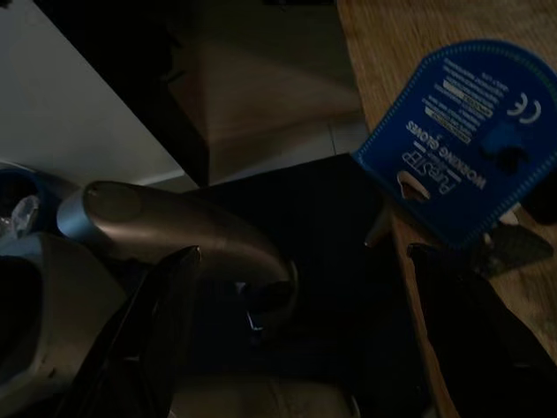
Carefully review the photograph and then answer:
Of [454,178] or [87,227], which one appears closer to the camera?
[454,178]

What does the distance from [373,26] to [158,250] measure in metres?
0.284

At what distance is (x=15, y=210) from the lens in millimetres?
938

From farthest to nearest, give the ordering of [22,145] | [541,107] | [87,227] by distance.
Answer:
[22,145]
[87,227]
[541,107]

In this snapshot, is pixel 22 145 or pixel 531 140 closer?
pixel 531 140

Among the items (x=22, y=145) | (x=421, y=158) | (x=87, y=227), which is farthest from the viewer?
(x=22, y=145)

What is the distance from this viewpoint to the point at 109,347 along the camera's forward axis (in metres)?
0.070

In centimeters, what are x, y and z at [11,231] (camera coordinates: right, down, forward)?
(-70.5, 5.9, 93.8)

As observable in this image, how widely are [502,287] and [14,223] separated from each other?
109.3 cm

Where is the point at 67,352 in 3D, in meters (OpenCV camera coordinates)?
(-0.156, 0.106, 0.265)

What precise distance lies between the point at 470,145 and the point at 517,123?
0.057 ft

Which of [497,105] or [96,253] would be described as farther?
[96,253]

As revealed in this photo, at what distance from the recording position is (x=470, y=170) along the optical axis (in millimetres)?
137

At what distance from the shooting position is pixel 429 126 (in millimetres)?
150

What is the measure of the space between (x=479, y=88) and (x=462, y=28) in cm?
9.8

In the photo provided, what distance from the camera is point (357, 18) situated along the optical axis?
0.786 feet

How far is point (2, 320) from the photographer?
23.3 cm

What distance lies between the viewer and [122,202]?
0.343m

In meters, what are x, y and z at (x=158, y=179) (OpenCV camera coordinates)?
(-0.363, -0.091, 1.079)

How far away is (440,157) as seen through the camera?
146 millimetres

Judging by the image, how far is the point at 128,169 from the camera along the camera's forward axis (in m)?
1.030

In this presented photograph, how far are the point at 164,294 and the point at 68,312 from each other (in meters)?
0.242

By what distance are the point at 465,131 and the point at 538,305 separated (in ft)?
0.238
